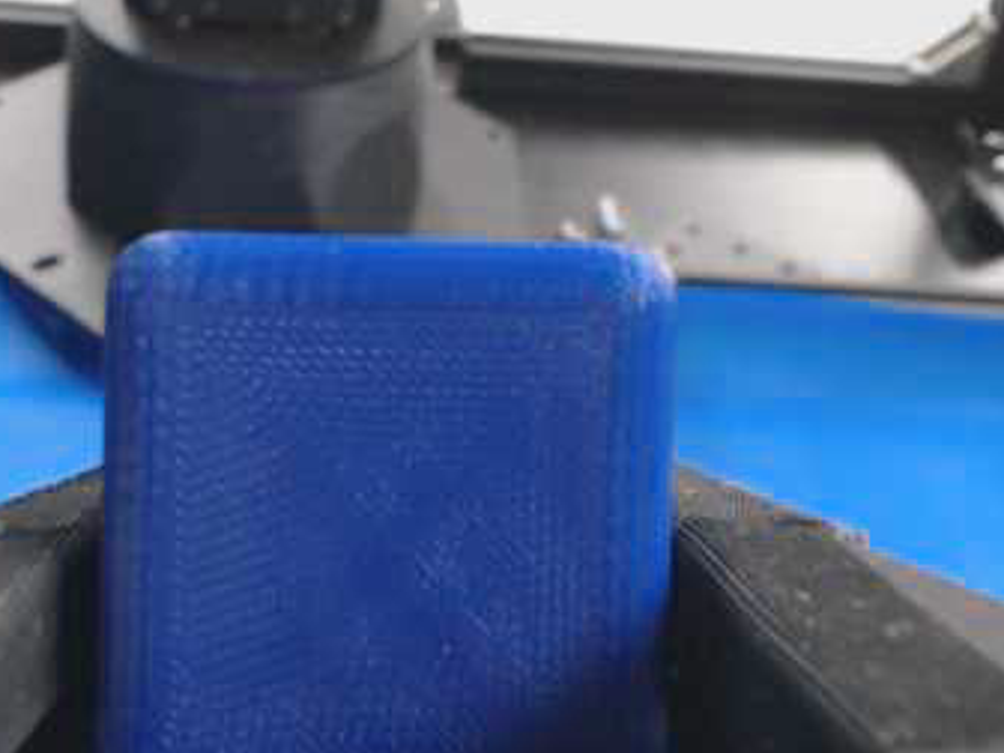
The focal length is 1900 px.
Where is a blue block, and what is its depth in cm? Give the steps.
Position in the image: (386, 452)
Opposite edges: (110, 527), (668, 538)
Size in pixels = √((668 − 110)² + (538 − 527)²) = 558 px
Real size ≈ 3.9 cm
Depth = focal length × real size / size in pixels = 1900 × 3.9 / 558 = 13.3 cm
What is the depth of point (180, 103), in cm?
60.6
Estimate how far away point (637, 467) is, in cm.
13.1
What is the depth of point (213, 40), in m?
0.614
